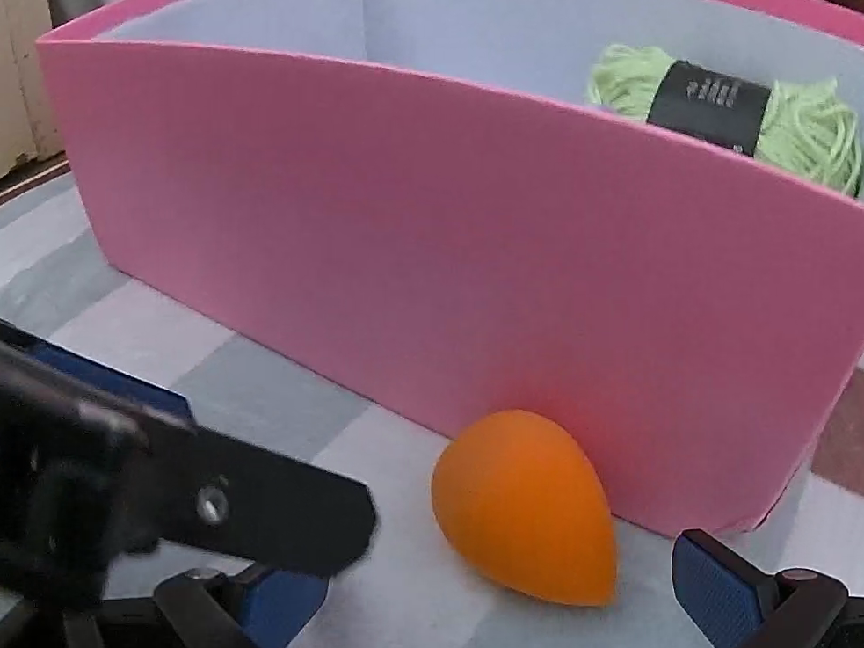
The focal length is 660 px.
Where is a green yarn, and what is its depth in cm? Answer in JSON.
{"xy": [807, 138], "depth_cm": 20.7}
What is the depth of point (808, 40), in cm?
22.7
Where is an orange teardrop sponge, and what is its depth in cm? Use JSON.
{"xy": [519, 496], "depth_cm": 14.6}
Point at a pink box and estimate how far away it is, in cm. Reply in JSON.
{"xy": [348, 147], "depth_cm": 13.6}
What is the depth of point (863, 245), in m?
0.093
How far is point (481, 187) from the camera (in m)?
0.126
